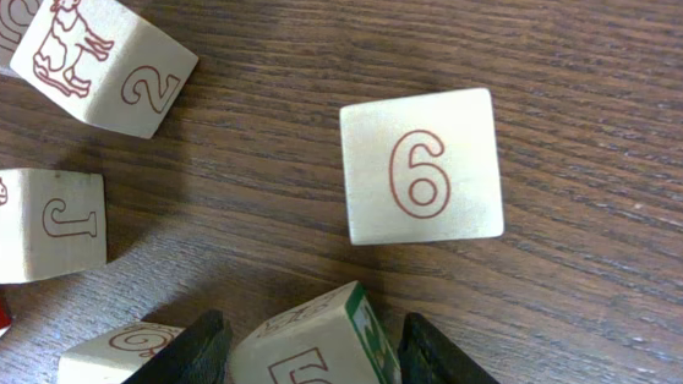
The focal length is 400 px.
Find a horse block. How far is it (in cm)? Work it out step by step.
Pixel: (100, 60)
Endpoints: (68, 111), (132, 13)
Size in the image = sqrt((132 - 68)**2 + (111 - 13)**2) = 117 px
Actual size ~ 3.0 cm
Depth = focal length * actual size / size in the image = 400 * 3.0 / 117 = 10.3 cm
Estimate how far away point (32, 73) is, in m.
0.103
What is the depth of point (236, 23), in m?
0.124
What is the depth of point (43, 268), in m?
0.107
